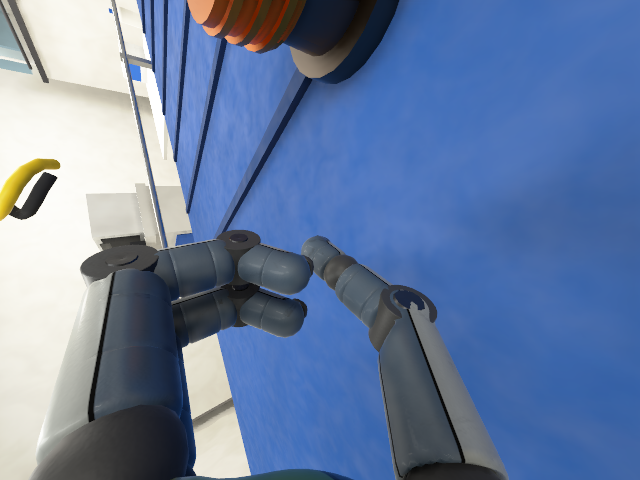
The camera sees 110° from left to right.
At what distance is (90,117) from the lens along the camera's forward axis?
4.176 m

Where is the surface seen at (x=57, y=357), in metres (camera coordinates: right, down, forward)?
(-3.423, 1.532, 2.958)

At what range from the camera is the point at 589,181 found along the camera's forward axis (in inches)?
5.12

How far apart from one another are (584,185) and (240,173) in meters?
0.537

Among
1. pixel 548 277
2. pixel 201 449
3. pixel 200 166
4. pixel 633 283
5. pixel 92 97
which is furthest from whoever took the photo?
pixel 92 97

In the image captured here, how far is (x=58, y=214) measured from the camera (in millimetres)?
3462

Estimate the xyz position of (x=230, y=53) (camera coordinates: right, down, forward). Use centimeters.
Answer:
(-18.8, -39.1, 47.6)

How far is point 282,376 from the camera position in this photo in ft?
1.684

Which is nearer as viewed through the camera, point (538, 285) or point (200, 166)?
point (538, 285)

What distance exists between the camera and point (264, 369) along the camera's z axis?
1.964 feet

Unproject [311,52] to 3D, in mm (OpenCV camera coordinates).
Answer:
(-9, -198, 239)

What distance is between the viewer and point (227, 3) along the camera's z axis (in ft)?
0.528

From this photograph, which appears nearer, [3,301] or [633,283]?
[633,283]

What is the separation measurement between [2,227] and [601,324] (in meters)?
5.411

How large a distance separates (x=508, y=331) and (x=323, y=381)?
0.303 meters

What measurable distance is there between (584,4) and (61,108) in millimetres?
6446

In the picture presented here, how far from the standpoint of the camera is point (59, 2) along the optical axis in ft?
9.483

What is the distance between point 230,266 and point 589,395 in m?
0.228

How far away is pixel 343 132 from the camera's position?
0.268 m

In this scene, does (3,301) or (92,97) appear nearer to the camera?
(3,301)

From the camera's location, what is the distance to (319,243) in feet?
0.379

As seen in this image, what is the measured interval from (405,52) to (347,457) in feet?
1.757

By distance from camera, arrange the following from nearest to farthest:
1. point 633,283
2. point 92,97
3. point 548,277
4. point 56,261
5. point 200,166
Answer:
point 633,283 → point 548,277 → point 200,166 → point 56,261 → point 92,97
